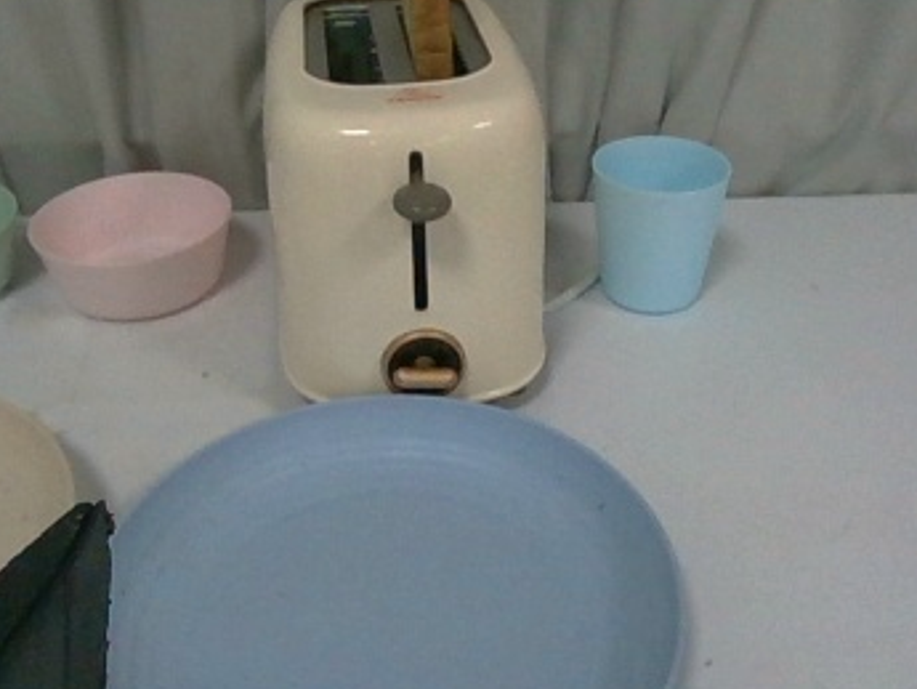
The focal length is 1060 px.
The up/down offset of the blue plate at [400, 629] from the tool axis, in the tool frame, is 10.1 in down.
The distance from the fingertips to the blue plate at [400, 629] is 13.1 in.
